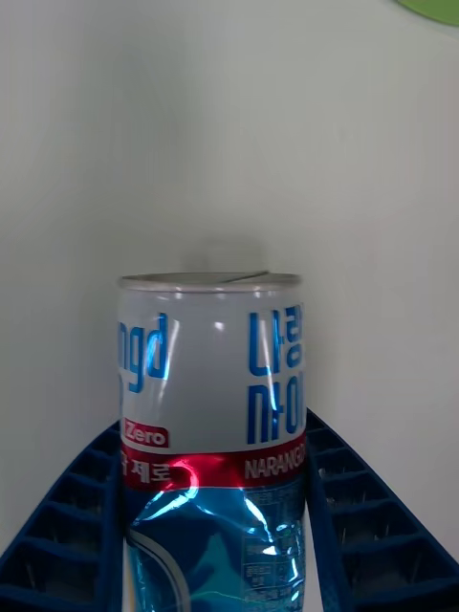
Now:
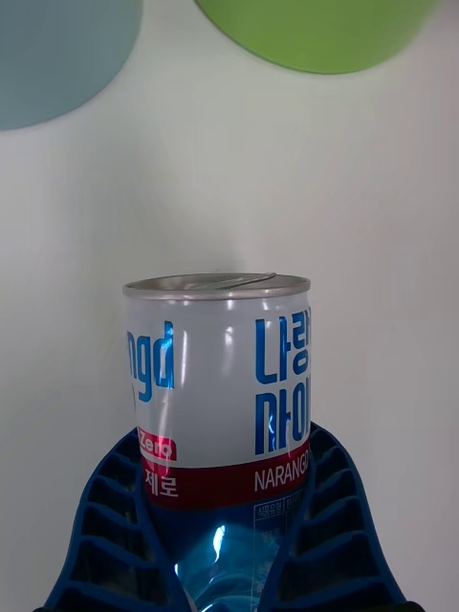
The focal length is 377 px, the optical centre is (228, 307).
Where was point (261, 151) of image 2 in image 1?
[309, 94]
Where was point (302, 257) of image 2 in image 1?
[318, 248]
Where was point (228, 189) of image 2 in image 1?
[253, 133]
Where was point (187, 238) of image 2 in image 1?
[184, 183]
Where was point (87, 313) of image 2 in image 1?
[28, 247]
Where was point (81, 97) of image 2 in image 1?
out of view
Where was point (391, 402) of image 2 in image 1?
[364, 439]
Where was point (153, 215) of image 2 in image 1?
[147, 139]
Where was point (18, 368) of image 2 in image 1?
out of view
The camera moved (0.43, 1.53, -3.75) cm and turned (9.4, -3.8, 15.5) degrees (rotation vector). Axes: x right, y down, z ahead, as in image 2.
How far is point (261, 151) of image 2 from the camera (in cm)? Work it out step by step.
In image 1: (309, 94)
Lens distortion: small
Without the rotation = (309, 94) rotated by (-9.4, 3.8, -15.5) degrees = (280, 151)
Disparity in x = 280 - 261 = 19 px
Pixels from centre = 280 - 228 = 52 px
Depth = (focal length * move right - pixels from centre * move ahead) / disparity = (377 * 0.43 - 52 * (-3.75)) / 19 = (162.11 - (-195)) / 19 = 357.11 / 19 = 18.8 cm
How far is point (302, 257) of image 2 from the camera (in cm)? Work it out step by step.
In image 1: (318, 248)
Lens distortion: small
Without the rotation = (318, 248) rotated by (-9.4, 3.8, -15.5) degrees = (332, 284)
Disparity in x = 332 - 302 = 30 px
Pixels from centre = 332 - 228 = 104 px
Depth = (focal length * move right - pixels from centre * move ahead) / disparity = (377 * 0.43 - 104 * (-3.75)) / 30 = (162.11 - (-390)) / 30 = 552.11 / 30 = 18.4 cm
